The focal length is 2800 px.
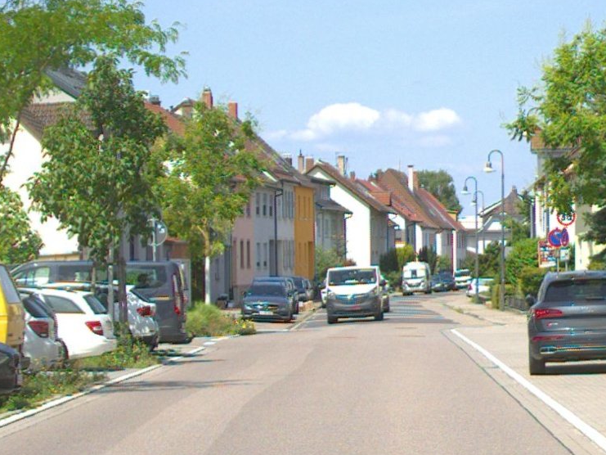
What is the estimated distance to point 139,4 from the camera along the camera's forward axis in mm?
39888

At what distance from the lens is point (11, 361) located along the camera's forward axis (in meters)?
33.9

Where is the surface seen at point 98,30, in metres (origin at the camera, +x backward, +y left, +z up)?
(-37.92, 2.74, 2.62)

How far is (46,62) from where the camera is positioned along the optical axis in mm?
37923

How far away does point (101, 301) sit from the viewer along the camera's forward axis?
160 feet

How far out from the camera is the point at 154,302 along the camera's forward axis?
55.9 metres

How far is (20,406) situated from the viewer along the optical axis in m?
33.7

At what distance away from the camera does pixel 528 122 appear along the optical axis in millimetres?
49814

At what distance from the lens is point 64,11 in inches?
1478

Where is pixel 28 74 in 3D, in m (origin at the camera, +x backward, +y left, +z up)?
(-37.97, 3.69, 2.05)

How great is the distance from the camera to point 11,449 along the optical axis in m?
25.8

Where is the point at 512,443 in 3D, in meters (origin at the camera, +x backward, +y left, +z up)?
(-25.82, -1.94, -1.99)
